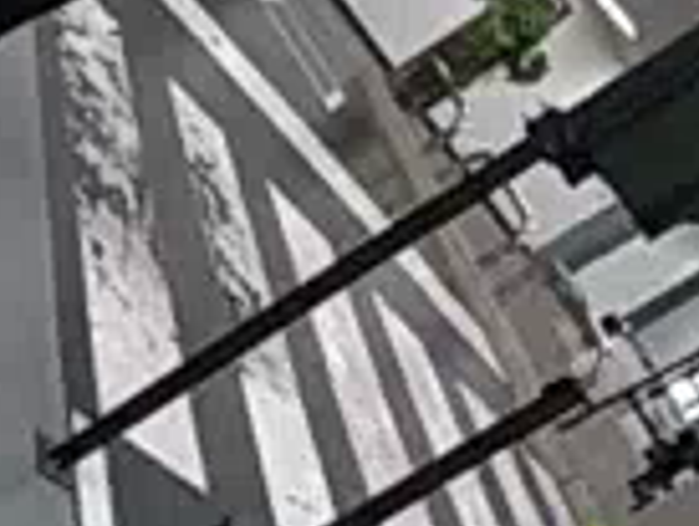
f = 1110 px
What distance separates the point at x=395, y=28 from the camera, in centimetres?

~763.7 cm

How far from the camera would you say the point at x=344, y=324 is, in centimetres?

~490.6 cm

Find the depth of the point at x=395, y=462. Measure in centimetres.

~437.2 cm

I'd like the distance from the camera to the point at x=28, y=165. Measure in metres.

~2.892 m

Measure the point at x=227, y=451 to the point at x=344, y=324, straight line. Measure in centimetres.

~195.3 cm

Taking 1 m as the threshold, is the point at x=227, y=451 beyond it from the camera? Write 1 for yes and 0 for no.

1

